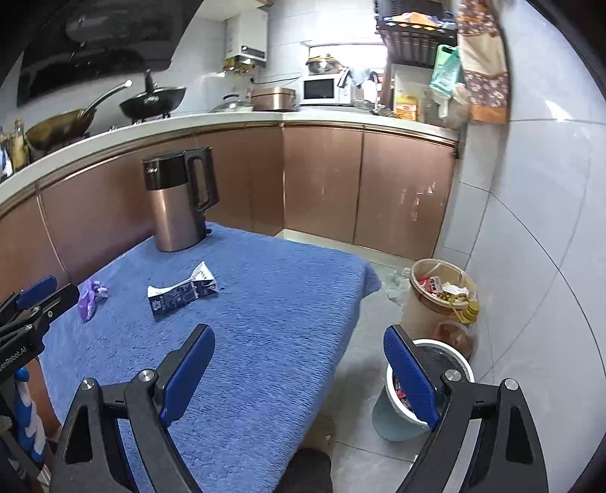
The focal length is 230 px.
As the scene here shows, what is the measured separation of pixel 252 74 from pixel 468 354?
2.158 meters

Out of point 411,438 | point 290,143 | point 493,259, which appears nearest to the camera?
point 411,438

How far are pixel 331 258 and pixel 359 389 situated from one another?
0.488 meters

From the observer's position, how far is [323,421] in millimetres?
550

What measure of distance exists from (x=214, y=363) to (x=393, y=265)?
1.143 metres

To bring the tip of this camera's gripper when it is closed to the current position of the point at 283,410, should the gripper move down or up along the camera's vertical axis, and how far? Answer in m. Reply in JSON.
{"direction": "down", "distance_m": 0.131}

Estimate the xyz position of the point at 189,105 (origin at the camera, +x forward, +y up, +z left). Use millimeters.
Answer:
(1072, 967, 672)

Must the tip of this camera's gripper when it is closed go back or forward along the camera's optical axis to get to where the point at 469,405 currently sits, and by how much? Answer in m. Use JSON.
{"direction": "back", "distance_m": 0.080}

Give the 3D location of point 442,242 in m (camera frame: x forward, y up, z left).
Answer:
(0.914, 0.092, -0.655)

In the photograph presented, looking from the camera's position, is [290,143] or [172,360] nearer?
[172,360]

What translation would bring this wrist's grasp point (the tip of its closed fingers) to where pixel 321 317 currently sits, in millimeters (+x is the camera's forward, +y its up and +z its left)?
(222, -48, -33)

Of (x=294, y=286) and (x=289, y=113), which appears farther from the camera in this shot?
(x=289, y=113)

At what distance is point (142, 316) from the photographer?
0.338m

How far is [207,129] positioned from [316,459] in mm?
1070

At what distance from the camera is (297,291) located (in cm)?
40.7

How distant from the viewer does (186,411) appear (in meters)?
0.211

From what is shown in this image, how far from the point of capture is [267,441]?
192 millimetres

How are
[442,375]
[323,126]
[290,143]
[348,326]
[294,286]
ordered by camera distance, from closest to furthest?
1. [442,375]
2. [348,326]
3. [294,286]
4. [323,126]
5. [290,143]

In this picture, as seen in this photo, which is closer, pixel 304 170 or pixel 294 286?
pixel 294 286

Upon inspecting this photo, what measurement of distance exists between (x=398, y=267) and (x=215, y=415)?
3.856ft

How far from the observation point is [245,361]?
0.930 feet

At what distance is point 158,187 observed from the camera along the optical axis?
449 mm

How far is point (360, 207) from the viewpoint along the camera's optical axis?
1.165 metres

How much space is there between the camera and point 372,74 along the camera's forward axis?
1031 millimetres

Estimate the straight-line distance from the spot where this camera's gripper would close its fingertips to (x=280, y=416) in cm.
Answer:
16.4

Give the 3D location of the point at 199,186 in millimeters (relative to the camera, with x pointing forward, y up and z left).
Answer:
(522, 190, 248)

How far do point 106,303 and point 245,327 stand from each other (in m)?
0.323
